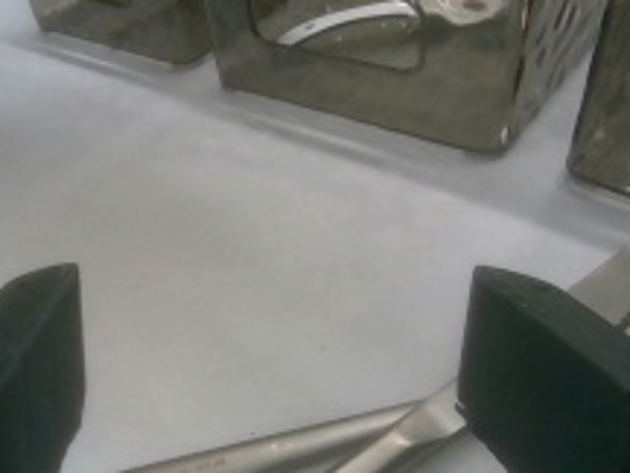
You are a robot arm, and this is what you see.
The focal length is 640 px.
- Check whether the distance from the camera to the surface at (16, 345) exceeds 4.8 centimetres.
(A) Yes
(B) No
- A
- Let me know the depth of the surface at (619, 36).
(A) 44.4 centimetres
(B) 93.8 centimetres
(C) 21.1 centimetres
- C
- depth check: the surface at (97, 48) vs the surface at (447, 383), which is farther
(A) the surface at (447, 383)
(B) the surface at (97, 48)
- B
